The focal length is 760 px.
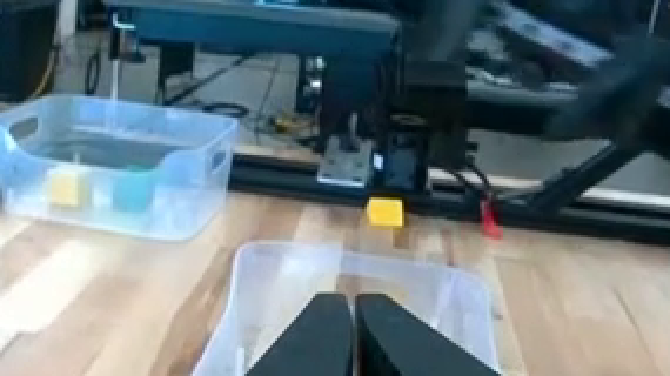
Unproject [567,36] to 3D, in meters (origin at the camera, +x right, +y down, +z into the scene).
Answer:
(0.117, -0.077, 0.393)

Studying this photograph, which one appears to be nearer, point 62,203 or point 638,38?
point 638,38

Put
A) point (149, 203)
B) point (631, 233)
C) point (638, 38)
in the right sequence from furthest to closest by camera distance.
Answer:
point (631, 233) > point (149, 203) > point (638, 38)

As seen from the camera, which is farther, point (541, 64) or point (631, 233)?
point (631, 233)

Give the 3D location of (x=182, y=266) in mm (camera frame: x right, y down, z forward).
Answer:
(-118, 60, 579)

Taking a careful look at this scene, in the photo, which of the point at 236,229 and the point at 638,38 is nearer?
the point at 638,38

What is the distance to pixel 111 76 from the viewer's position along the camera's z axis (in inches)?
52.85

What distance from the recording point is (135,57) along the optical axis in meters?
1.26

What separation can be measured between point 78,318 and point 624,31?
0.36m

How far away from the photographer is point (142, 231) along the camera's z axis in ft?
2.04

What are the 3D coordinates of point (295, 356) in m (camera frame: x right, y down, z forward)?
(-0.004, 0.018, 0.083)

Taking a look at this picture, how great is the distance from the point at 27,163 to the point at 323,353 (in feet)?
1.93

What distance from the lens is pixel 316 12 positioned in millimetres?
1093

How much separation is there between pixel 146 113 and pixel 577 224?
42.9 cm

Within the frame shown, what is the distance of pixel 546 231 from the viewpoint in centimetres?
75.4

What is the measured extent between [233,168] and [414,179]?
7.33 inches

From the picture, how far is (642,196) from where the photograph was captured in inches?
32.50

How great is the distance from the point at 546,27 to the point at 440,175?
41.9 centimetres

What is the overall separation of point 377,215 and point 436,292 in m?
0.26

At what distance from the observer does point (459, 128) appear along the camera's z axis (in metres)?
0.77

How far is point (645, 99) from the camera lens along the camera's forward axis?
380 mm

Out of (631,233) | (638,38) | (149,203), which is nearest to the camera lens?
(638,38)

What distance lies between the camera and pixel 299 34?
109.3 cm
